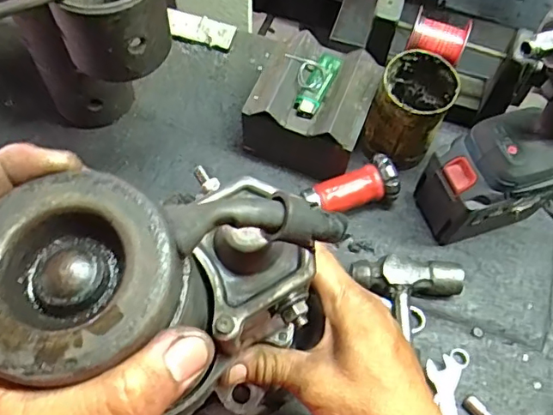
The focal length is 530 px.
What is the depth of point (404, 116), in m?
0.520
